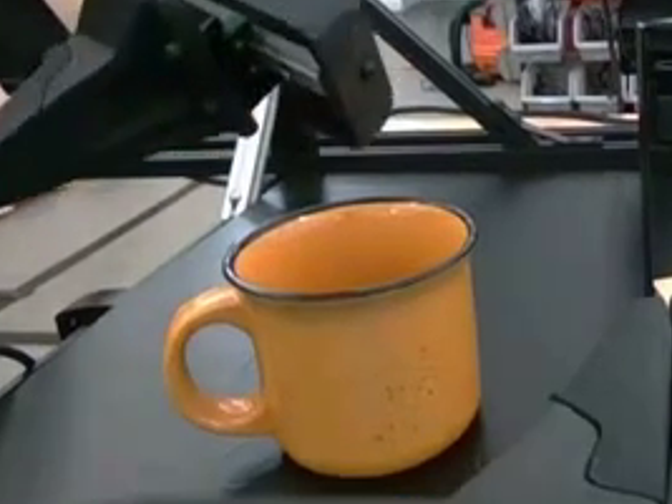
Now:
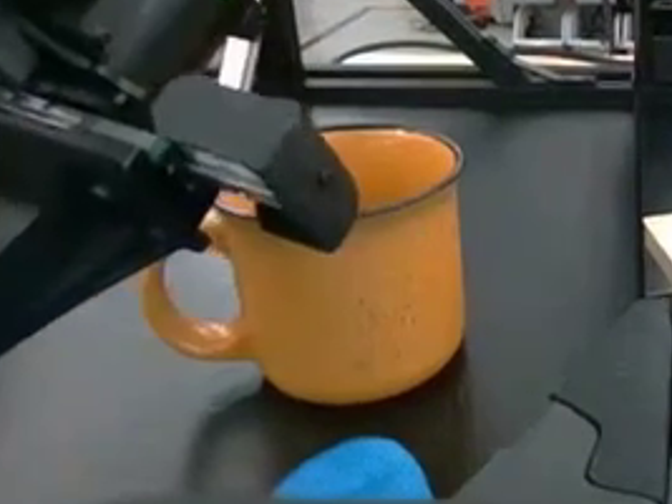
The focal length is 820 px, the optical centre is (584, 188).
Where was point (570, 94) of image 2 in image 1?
[577, 155]
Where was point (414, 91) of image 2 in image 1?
[424, 158]
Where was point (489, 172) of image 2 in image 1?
[502, 241]
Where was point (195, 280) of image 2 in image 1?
[216, 358]
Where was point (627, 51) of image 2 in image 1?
[634, 109]
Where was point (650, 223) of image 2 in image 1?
[660, 285]
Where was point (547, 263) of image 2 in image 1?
[560, 327]
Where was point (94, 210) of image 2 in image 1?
moved
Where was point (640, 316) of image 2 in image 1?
on the gripper
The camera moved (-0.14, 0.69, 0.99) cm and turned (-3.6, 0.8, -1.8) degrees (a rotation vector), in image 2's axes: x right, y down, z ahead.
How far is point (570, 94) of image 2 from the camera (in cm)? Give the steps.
In image 1: (577, 155)
Lens distortion: small
Without the rotation = (577, 155) rotated by (3.6, -0.8, 1.8) degrees = (567, 103)
Parallax in y = 103 - 94 = 9 px, too small to triangulate
Depth by eye ≈ 72.6 cm
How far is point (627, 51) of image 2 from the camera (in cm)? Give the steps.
In image 1: (634, 109)
Lens distortion: small
Without the rotation = (634, 109) rotated by (3.6, -0.8, 1.8) degrees = (626, 58)
Parallax in y = 58 - 51 = 7 px, too small to triangulate
Depth by eye ≈ 79.2 cm
